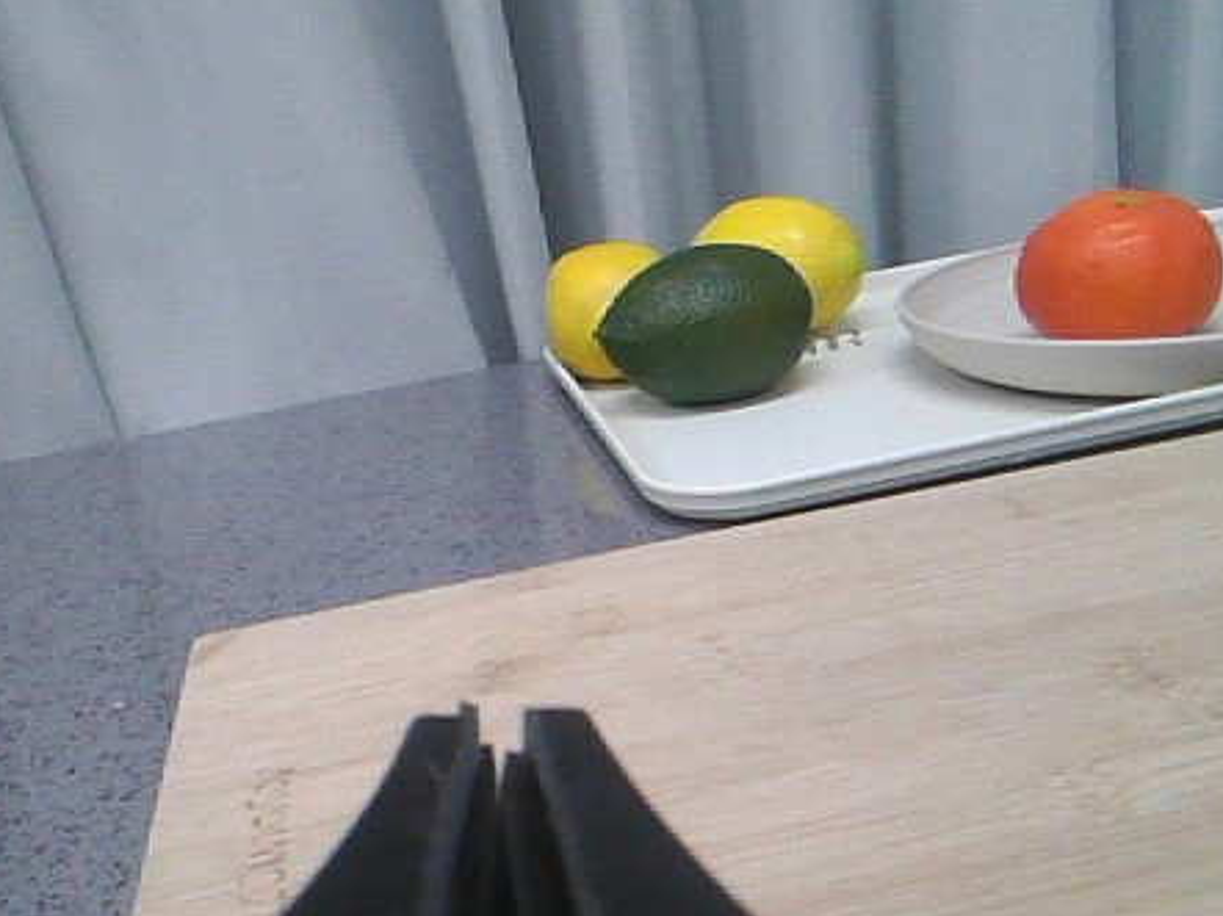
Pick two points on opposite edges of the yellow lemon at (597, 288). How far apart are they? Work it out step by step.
Actual size ≈ 5.9 cm
Opposite edges: (572, 368), (612, 242)
Size in the image = √((612 - 572)² + (368 - 242)²) = 132 px
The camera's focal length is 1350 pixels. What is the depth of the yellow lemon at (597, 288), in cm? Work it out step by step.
Distance from the camera = focal length · actual size / size in the image = 1350 · 5.9 / 132 = 60.3 cm
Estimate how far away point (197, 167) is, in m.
0.64
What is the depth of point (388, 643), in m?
0.36
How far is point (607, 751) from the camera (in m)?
0.11
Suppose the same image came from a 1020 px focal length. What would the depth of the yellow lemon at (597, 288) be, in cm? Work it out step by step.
Distance from the camera = focal length · actual size / size in the image = 1020 · 5.9 / 132 = 45.6 cm
